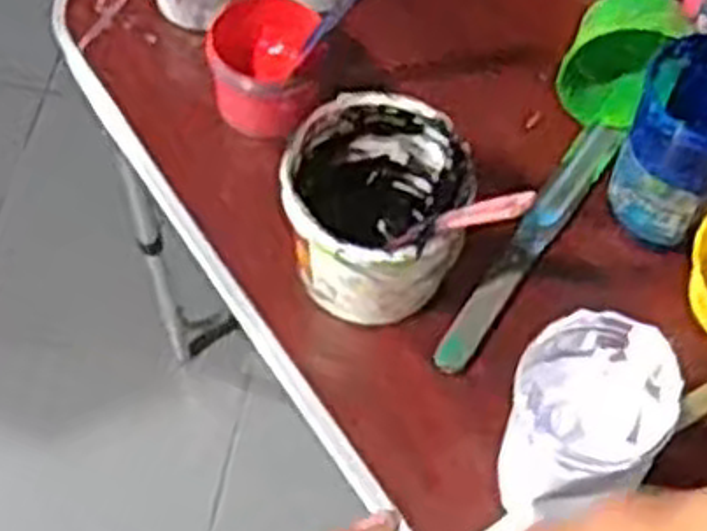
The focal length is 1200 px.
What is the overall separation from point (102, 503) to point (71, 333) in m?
0.213

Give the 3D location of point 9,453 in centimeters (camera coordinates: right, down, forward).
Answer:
(-41.4, 22.7, 147.5)

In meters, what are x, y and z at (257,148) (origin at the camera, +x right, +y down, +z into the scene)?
(-0.078, -0.096, 0.990)

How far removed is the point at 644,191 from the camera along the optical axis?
33.93 inches

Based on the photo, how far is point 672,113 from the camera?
0.851m

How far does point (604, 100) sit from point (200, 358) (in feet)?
2.426

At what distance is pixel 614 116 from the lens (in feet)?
3.141

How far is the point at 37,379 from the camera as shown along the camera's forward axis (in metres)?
1.482

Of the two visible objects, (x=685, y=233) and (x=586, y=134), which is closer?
(x=685, y=233)

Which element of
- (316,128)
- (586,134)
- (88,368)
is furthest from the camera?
(88,368)

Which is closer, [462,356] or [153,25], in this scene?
[462,356]

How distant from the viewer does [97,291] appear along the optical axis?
1504 mm

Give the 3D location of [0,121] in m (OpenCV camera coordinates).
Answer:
(-0.513, -0.210, 1.788)

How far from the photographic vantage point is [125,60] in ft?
3.242

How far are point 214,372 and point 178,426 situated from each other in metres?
0.082

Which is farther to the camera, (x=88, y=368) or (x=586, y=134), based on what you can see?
(x=88, y=368)

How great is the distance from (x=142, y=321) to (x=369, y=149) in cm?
70.1

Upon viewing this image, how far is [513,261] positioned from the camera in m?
0.919

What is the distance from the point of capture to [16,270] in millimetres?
1541

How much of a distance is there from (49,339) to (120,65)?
59.1 cm

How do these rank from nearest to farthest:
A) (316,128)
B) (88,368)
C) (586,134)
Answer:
(316,128)
(586,134)
(88,368)

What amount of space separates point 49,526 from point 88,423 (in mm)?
131

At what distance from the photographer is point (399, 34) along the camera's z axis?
0.965 meters
